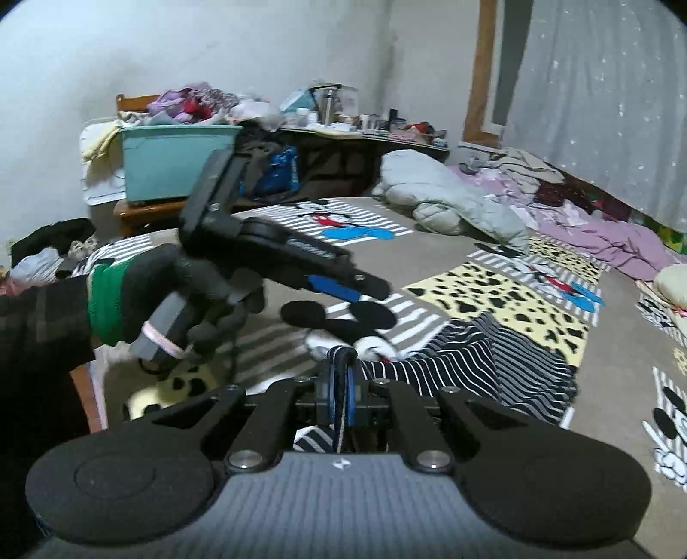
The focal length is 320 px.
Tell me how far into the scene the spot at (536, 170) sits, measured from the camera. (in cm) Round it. 123
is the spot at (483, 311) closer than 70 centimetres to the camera yes
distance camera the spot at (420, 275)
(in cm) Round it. 57
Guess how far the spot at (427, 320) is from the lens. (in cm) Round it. 43
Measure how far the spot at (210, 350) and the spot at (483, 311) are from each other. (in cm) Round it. 37
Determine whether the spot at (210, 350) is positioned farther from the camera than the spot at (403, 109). no
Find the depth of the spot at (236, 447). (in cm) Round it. 6
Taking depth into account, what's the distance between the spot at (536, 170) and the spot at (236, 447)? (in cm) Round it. 162
